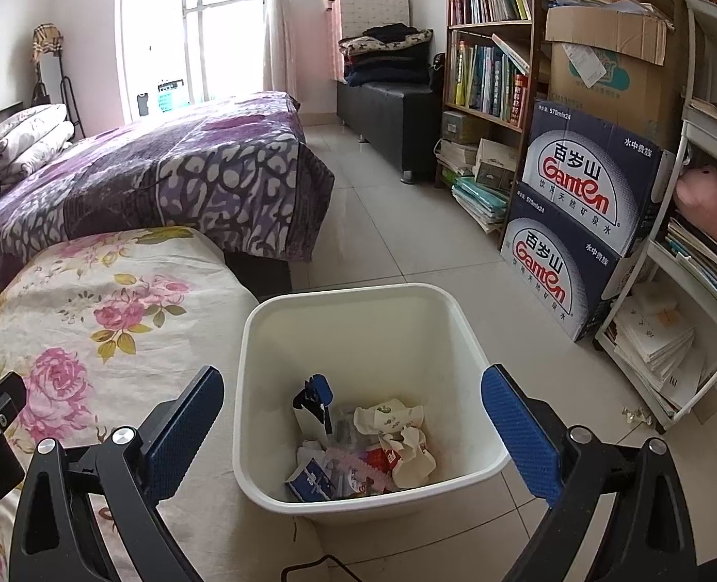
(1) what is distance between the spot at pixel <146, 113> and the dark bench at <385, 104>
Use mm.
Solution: About 2186 millimeters
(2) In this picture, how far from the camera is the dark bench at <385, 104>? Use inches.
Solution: About 47.3 inches
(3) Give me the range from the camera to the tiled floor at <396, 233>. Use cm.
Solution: About 96.1 centimeters
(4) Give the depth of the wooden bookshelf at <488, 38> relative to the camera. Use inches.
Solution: About 28.7 inches
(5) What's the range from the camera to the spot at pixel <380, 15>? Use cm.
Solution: About 143.1 centimeters
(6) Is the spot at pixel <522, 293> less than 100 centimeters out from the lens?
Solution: Yes
